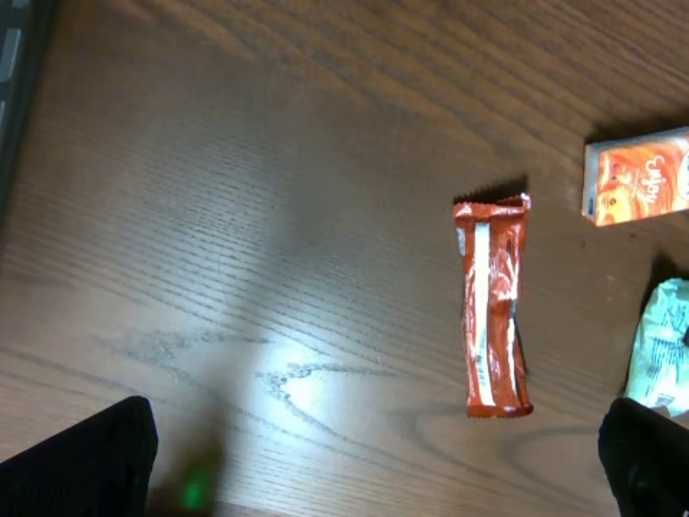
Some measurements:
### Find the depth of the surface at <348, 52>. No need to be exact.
11 inches

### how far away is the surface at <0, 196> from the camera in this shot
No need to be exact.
12 inches

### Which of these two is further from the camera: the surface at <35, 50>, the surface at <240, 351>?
the surface at <240, 351>

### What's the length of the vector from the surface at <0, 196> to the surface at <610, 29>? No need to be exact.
16 inches

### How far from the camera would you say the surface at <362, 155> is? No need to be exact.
12 inches

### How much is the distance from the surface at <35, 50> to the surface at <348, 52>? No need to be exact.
7 inches

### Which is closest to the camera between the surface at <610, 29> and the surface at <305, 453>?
the surface at <610, 29>

